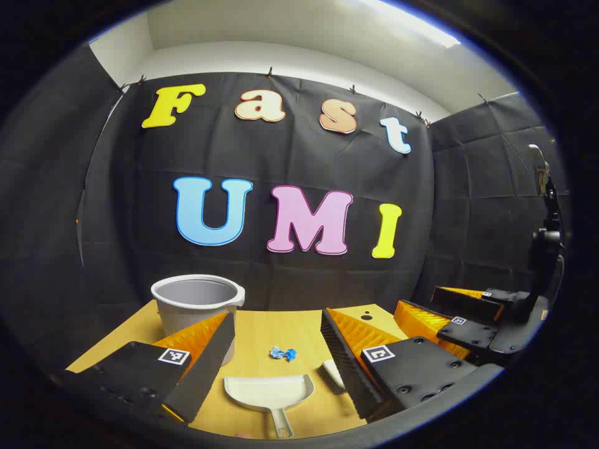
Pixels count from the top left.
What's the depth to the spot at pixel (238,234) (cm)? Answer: 77.4 centimetres
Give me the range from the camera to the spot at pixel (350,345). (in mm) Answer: 85 millimetres
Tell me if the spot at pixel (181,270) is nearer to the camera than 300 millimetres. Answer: no
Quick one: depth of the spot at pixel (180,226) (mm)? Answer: 714 millimetres
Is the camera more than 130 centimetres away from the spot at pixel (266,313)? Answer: no
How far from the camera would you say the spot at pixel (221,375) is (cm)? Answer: 37.4 centimetres
